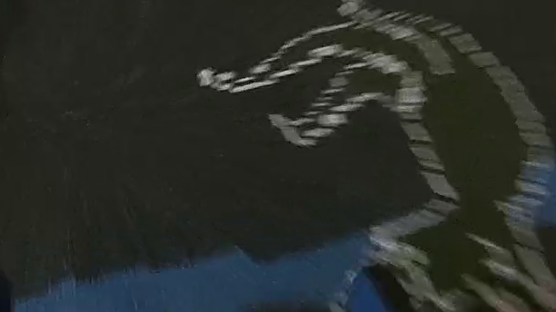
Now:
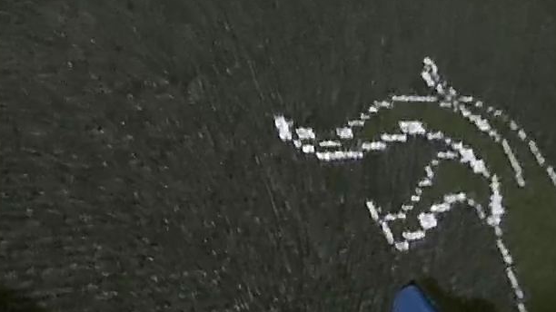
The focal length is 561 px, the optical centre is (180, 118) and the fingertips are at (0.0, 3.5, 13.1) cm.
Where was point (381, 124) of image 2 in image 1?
[296, 54]
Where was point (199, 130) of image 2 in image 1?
[149, 94]
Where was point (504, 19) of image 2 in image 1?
out of view
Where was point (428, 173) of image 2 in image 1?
[334, 83]
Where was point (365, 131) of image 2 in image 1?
[280, 63]
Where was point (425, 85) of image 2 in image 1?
[342, 15]
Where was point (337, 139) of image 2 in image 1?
[253, 74]
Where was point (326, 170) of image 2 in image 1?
[239, 99]
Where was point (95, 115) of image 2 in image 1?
[76, 101]
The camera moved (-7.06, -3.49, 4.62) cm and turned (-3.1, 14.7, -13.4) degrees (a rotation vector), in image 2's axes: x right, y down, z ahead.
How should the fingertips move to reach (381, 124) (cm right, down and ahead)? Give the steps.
In image 1: (296, 54)
Lens distortion: small
Corrected for the turn = (296, 54) rotated by (3.1, -14.7, 13.4) degrees = (167, 37)
Parallax in x = 167 − 381 = -214 px
Pixels from centre = 167 − 180 = -13 px
Depth = (focal length × move right − pixels from centre × move ahead) ÷ parallax = (561 × (-7.06) − (-13) × 4.62) ÷ (-214) = (-3960.66 − (-60.06)) ÷ (-214) = -3900.6 ÷ (-214) = 18.2 cm
Right of the camera ≈ 6.8 cm
Down from the camera ≈ 0.2 cm
From the fingertips = (right, down, depth) − fingertips = (6.8, 0.2, 18.2) − (0.0, 3.5, 13.1) = (6.8, -3.3, 5.1) cm
Between the fingers? no
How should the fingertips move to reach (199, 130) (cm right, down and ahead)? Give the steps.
In image 1: (149, 94)
Lens distortion: small
Corrected for the turn = (149, 94) rotated by (3.1, -14.7, 13.4) degrees = (11, 37)
Parallax in x = 11 − 199 = -188 px
Pixels from centre = 11 − 180 = -169 px
Depth = (focal length × move right − pixels from centre × move ahead) ÷ parallax = (561 × (-7.06) − (-169) × 4.62) ÷ (-188) = (-3960.66 − (-780.78)) ÷ (-188) = -3179.88 ÷ (-188) = 16.9 cm
Right of the camera = (x − centre x) × depth ÷ focal length = (199 − 180) × 16.9 ÷ 561 = 0.6 cm
Down from the camera = (y − centre y) × depth ÷ focal length = (130 − 118) × 16.9 ÷ 561 = 0.4 cm
From the fingertips = (right, down, depth) − fingertips = (0.6, 0.4, 16.9) − (0.0, 3.5, 13.1) = (0.6, -3.1, 3.8) cm
Between the fingers? no
